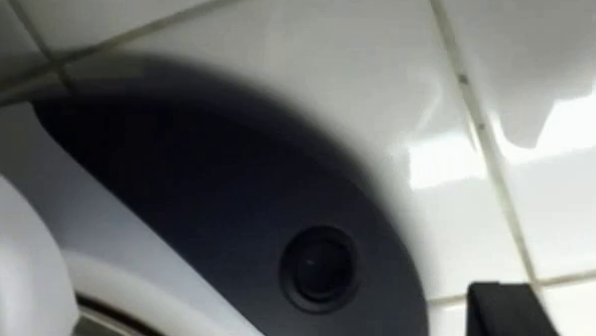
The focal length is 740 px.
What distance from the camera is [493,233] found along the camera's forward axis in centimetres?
21.4

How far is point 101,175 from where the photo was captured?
0.213 meters

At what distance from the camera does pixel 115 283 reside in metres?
0.199

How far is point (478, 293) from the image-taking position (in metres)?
0.155

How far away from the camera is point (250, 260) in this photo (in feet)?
0.666

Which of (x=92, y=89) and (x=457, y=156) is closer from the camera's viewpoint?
(x=457, y=156)

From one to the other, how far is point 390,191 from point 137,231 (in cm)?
7.2

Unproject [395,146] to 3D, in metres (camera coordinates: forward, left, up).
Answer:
(0.208, -0.028, 0.006)

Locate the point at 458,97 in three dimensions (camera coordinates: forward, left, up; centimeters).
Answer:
(19.4, -4.2, 1.9)

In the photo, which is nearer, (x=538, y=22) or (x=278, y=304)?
(x=538, y=22)

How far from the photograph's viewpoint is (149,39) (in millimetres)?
213

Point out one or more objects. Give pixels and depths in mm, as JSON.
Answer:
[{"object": "round black button", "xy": [320, 267], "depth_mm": 202}, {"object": "dark base plate", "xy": [205, 176], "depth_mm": 206}]

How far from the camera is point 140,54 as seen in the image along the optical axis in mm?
216

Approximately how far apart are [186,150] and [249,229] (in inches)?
1.08

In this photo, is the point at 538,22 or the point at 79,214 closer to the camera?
the point at 538,22

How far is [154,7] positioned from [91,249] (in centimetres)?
6.6

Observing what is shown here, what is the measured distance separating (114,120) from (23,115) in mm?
31

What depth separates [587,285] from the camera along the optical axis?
214mm
